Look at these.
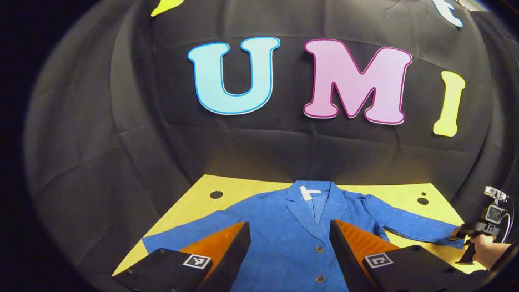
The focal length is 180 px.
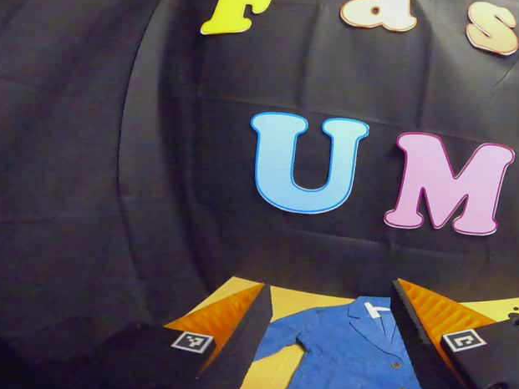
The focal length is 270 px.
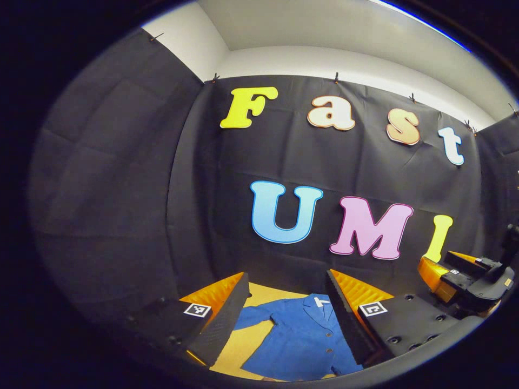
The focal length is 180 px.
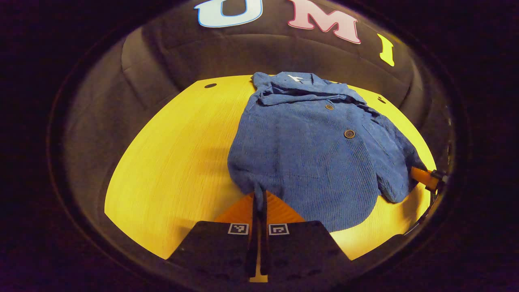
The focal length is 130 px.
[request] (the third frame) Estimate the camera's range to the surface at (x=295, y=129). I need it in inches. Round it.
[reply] 31
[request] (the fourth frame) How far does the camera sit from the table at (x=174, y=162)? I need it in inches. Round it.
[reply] 8
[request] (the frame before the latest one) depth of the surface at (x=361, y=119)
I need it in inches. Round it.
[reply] 26
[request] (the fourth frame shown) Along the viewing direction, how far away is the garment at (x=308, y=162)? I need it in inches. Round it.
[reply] 7
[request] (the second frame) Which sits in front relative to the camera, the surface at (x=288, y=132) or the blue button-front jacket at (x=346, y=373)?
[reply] blue button-front jacket at (x=346, y=373)
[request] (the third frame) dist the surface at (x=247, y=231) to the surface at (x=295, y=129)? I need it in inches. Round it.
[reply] 25
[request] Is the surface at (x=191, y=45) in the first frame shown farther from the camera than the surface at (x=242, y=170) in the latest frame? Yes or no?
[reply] Yes
